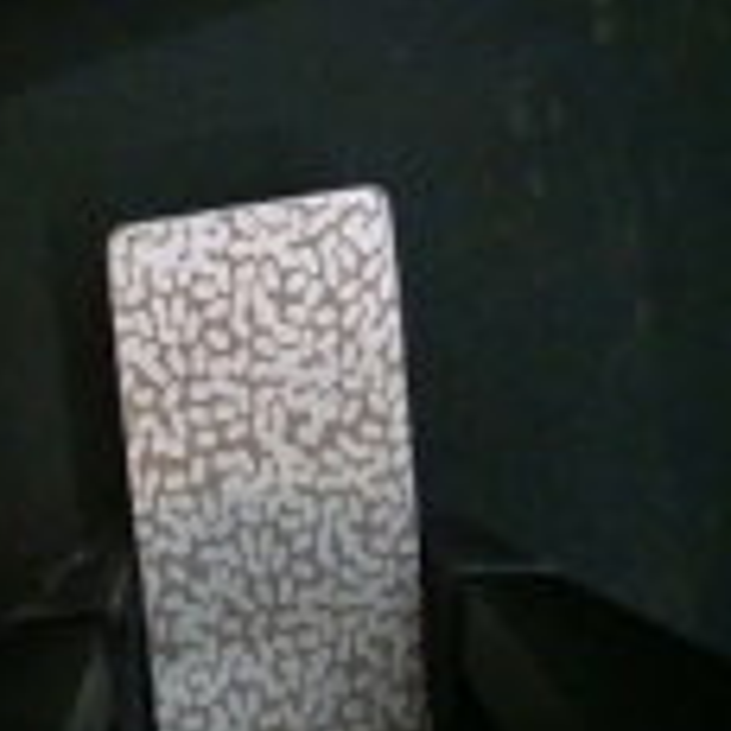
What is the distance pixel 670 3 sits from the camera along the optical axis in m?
0.16

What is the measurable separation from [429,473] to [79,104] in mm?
67

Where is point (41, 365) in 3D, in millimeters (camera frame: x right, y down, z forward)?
(-47, 0, 141)

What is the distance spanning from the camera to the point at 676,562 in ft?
0.54

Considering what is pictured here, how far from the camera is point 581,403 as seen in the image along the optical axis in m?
0.16

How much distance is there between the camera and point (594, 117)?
161 millimetres

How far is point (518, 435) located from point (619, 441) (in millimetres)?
17

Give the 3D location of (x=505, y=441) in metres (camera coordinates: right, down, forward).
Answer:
(0.021, 0.009, 0.158)

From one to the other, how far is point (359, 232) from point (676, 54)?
0.227ft

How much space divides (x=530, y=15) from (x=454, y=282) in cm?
3.2

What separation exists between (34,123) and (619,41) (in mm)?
89

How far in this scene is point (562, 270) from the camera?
0.526 ft

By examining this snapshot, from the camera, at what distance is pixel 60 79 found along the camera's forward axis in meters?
0.14

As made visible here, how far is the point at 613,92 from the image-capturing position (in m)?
0.16

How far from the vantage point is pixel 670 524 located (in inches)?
6.50

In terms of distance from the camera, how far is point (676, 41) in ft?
0.54

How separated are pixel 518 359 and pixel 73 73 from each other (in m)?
0.07

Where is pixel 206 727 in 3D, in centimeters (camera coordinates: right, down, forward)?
(-2.0, 3.3, 12.0)
